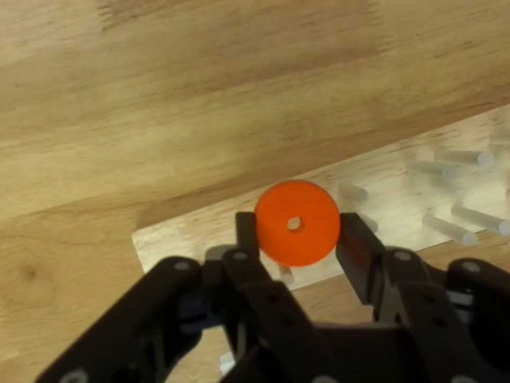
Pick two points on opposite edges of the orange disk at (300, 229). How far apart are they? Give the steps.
True size ≈ 3.6 cm
Edges: (270, 187), (322, 259)
Apparent size = sqrt((322 - 270)^2 + (259 - 187)^2) = 89 px
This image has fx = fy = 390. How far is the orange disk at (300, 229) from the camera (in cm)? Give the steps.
Distance from the camera = focal length * true size / apparent size = 390 * 3.6 / 89 = 15.8 cm
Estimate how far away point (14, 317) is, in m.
0.21
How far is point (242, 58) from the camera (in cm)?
19.4
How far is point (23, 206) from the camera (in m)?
0.21
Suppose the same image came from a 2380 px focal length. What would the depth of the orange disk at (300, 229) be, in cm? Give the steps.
Distance from the camera = focal length * true size / apparent size = 2380 * 3.6 / 89 = 96.3 cm
